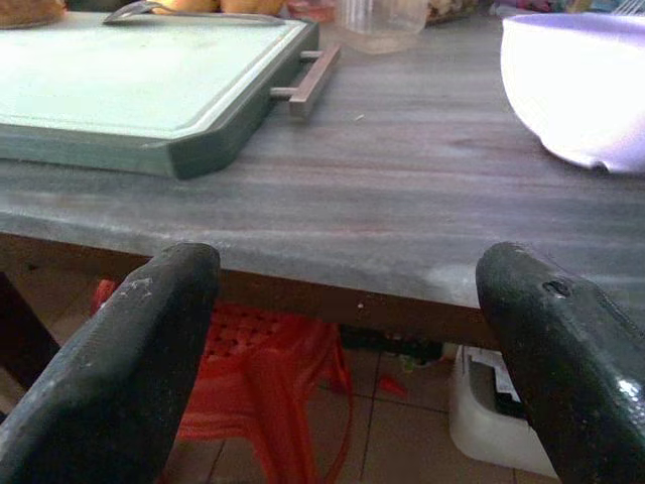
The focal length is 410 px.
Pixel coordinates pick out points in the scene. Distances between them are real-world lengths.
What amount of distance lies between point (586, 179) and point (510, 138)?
0.06m

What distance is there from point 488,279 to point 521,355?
2.1 cm

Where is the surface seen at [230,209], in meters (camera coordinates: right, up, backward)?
(-0.047, 0.015, -0.203)

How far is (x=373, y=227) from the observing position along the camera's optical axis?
190 millimetres

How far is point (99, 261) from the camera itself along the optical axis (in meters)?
0.21

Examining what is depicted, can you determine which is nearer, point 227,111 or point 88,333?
point 88,333

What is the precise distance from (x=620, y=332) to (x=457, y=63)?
14.53 inches

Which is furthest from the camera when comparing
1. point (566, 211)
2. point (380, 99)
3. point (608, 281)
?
point (380, 99)

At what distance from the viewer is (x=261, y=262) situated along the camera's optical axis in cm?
18.5

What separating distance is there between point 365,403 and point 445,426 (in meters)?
0.17

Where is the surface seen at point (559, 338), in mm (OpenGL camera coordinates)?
(40, -17, -69)

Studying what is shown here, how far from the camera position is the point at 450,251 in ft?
0.58

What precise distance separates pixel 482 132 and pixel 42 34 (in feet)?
1.36

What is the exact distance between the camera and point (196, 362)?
84mm

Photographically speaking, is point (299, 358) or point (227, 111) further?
point (299, 358)

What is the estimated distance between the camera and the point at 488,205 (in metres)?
0.20

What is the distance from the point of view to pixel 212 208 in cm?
20.4

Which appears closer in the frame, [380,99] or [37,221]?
[37,221]

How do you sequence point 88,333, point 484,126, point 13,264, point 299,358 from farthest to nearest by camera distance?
1. point 299,358
2. point 484,126
3. point 13,264
4. point 88,333

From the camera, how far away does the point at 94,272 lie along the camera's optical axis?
21.9 centimetres

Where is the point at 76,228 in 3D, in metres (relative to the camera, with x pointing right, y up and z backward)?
(-0.123, 0.006, -0.201)

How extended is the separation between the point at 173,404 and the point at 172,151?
0.17 m

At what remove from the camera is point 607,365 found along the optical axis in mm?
61
